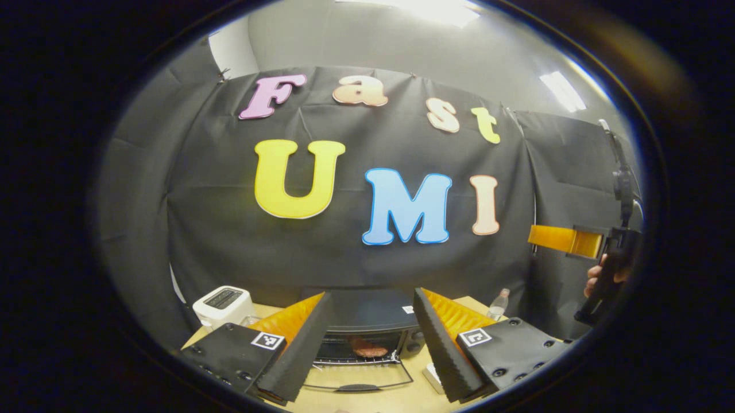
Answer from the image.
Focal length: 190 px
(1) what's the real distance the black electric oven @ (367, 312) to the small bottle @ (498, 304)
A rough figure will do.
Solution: Looks like 44 cm.
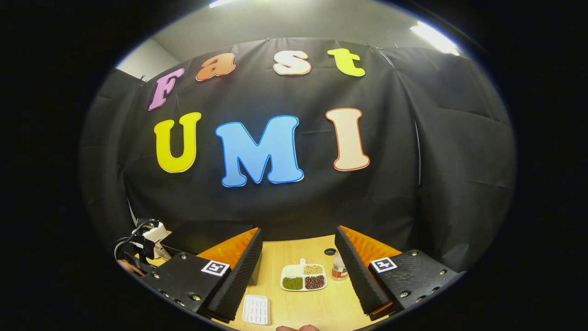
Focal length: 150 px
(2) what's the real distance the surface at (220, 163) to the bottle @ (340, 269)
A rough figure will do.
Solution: Looks like 62 cm.
